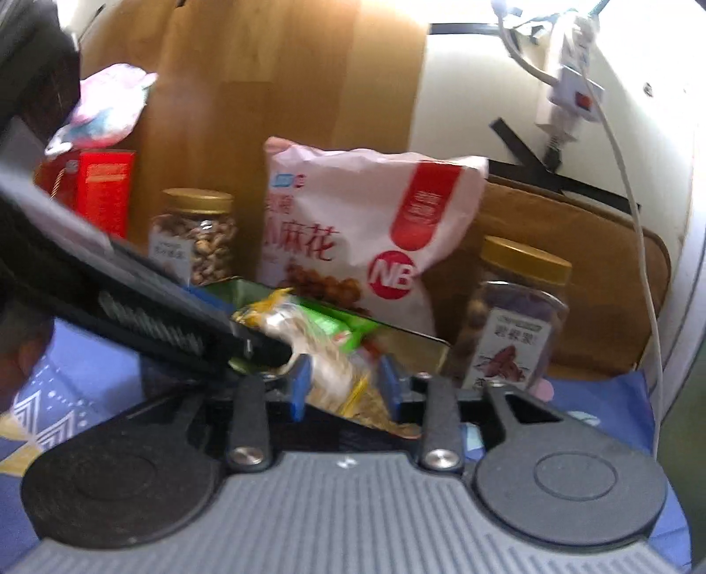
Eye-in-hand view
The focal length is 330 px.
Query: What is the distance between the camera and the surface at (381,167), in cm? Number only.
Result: 29.1
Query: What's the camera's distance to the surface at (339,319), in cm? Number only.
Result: 26.4
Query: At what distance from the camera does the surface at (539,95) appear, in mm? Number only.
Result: 277
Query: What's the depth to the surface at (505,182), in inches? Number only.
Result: 12.2
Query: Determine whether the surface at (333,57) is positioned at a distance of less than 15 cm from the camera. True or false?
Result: false
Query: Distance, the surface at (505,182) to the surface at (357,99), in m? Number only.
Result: 0.187
